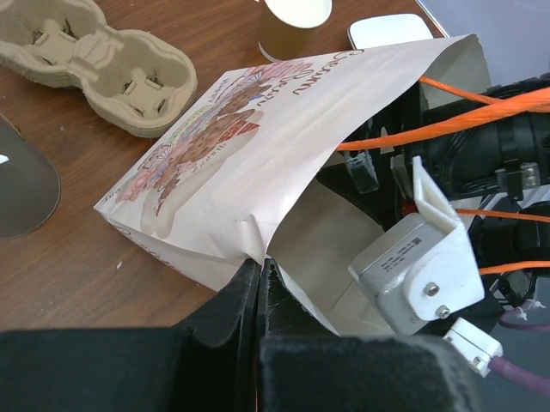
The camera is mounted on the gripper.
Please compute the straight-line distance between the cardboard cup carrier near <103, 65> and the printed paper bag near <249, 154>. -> 27.3 cm
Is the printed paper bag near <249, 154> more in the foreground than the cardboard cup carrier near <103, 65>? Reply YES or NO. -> YES
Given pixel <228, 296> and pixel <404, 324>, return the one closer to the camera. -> pixel <228, 296>
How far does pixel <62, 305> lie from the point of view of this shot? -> 34.6 cm
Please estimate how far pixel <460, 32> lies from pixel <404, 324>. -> 68.8 cm
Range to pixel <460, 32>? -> 63.0 cm
